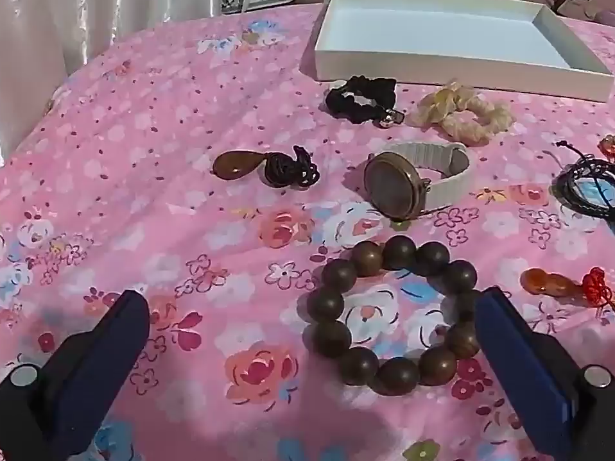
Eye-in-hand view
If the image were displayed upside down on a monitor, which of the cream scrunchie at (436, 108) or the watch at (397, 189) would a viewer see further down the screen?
The cream scrunchie
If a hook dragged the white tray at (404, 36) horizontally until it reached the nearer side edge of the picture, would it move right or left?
Right
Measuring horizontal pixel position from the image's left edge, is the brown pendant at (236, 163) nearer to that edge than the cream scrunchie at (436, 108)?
Yes
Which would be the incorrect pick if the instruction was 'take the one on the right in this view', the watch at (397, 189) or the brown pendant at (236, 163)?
The brown pendant
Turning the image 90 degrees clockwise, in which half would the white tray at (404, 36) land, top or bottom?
Bottom
